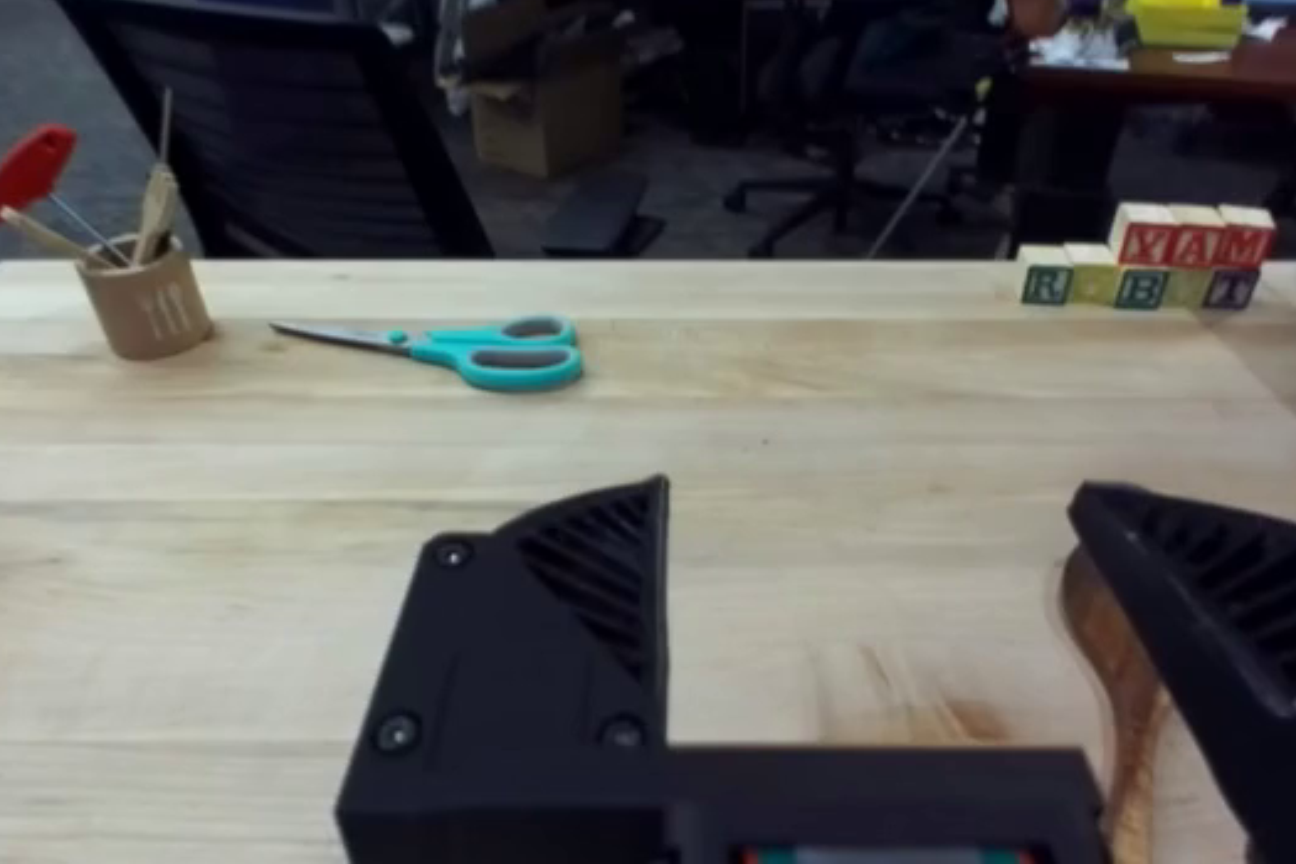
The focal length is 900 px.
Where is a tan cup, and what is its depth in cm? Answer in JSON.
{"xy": [149, 307], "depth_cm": 53.5}
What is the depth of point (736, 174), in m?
3.075
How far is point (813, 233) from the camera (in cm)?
266.5
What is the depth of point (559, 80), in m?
2.936
